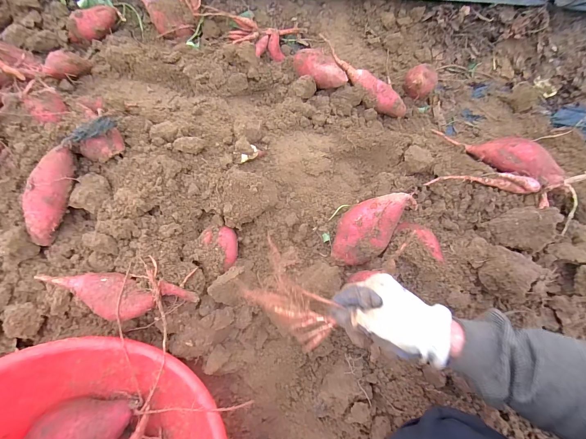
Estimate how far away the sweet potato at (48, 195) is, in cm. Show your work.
Edges: (62, 144), (32, 241)
Real size ≈ 16.4 cm
Size in the image = √((62 − 32)² + (241 − 144)²) = 102 px
Focal length ≈ 290 px
Distance from the camera = focal length × real size ÷ size in the image = 290 × 16.4 ÷ 102 = 46.6 cm
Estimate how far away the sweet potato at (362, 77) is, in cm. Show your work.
Edges: (321, 33), (395, 117)
Real size ≈ 24.6 cm
Size in the image = √((395 − 321)² + (117 − 33)²) = 112 px
Distance from the camera = focal length × real size ÷ size in the image = 290 × 24.6 ÷ 112 = 63.7 cm
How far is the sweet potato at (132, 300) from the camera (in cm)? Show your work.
Edges: (34, 277), (198, 299)
Real size ≈ 24.6 cm
Size in the image = √((198 − 34)² + (299 − 277)²) = 165 px
Distance from the camera = focal length × real size ÷ size in the image = 290 × 24.6 ÷ 165 = 43.2 cm
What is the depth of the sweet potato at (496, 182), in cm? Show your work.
Edges: (435, 178), (542, 188)
Real size ≈ 18.3 cm
Size in the image = √((542 − 435)² + (188 − 178)²) = 107 px
Distance from the camera = focal length × real size ÷ size in the image = 290 × 18.3 ÷ 107 = 49.6 cm
